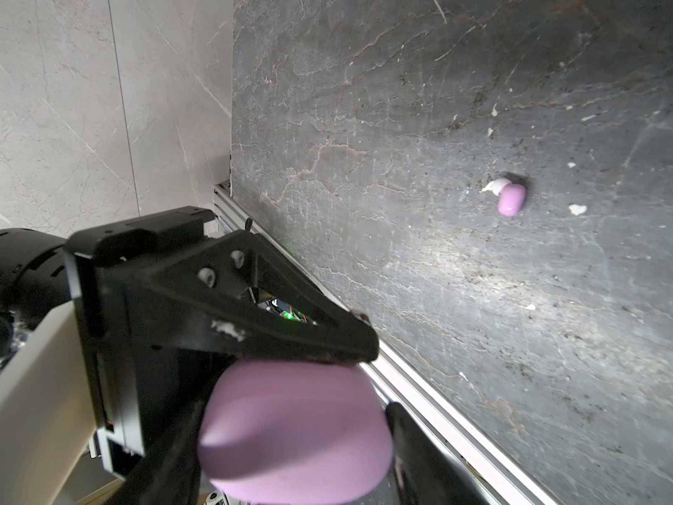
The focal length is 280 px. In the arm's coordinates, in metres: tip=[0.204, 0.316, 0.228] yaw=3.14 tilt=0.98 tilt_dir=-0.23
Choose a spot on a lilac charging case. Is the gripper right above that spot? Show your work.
Lilac charging case: pixel (294, 442)
Going straight down, the gripper lands at: (292, 414)
Error right in the picture ≈ 0.010 m
Error up in the picture ≈ 0.001 m
Picture right, in the arm's axes = (cos(yaw), sin(yaw)) = (cos(3.14), sin(3.14)) = (-1.000, 0.002)
Picture up, in the arm's axes = (-sin(yaw), cos(yaw)) = (-0.002, -1.000)
Move = error right * picture right + error up * picture up = 0.010 * (-1.000, 0.002) + 0.001 * (-0.002, -1.000) = (-0.010, -0.001) m
Target = tip + move = (0.204, 0.316) + (-0.010, -0.001) = (0.194, 0.315) m
Distance to move = sqrt((-0.010)^2 + (-0.001)^2) = 0.010 m
Lined up (within 0.02 m)? 0.010 < 0.02, so yes
